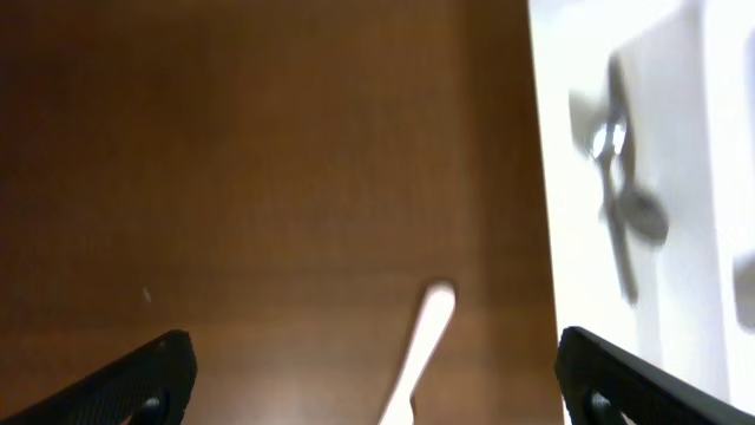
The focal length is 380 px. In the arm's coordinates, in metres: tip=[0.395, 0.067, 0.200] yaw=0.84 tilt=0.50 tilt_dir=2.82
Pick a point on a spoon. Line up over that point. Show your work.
Spoon: at (439, 302)
Where the gripper would land: (434, 257)
Gap right in the picture ≈ 0.005 m
Gap up in the picture ≈ -0.034 m
Picture right, in the arm's axes = (cos(yaw), sin(yaw)) = (cos(0.84), sin(0.84)) = (0.667, 0.745)
Picture up, in the arm's axes = (-sin(yaw), cos(yaw)) = (-0.745, 0.667)
Move = gap right × picture right + gap up × picture up = 0.005 × (0.667, 0.745) + (-0.034) × (-0.745, 0.667) = (0.029, -0.019) m
Target = tip + move = (0.395, 0.067) + (0.029, -0.019) = (0.424, 0.048) m
Distance to move = √(0.029² + (-0.019)²) = 0.035 m
Lined up to begin with (within 0.02 m)? 0.035 ≥ 0.02, so no
